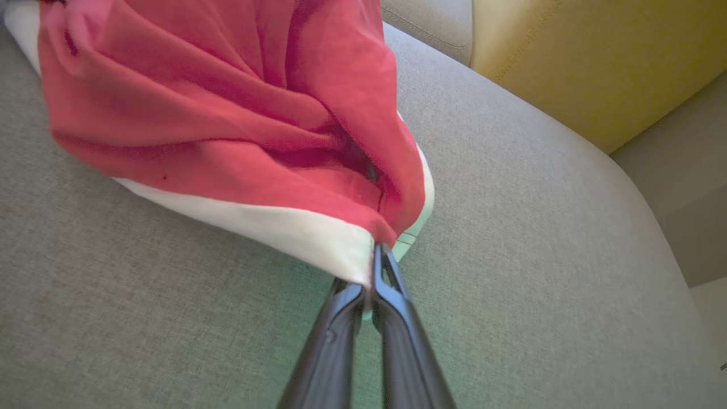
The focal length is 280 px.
[request] Which is nearer to the camera, would you say: the yellow cushion at (596, 57) or pixel (51, 313)?
[A] pixel (51, 313) [B] the yellow cushion at (596, 57)
[reply] [A] pixel (51, 313)
[request] Pixel (186, 371) — depth?
[A] 0.12 m [B] 0.04 m [C] 0.02 m [D] 0.07 m
[reply] [A] 0.12 m
[request] is pixel (571, 233) behind pixel (232, 379) depth-wise
[A] Yes [B] No
[reply] [A] Yes
[request] depth of pixel (510, 226) relative to pixel (365, 134), how much more
[A] 0.10 m [B] 0.28 m [C] 0.06 m [D] 0.16 m
[reply] [A] 0.10 m
[request] What's the distance to pixel (488, 261) from the camera position?
[A] 0.82 m [B] 0.41 m [C] 0.21 m [D] 0.10 m
[reply] [C] 0.21 m
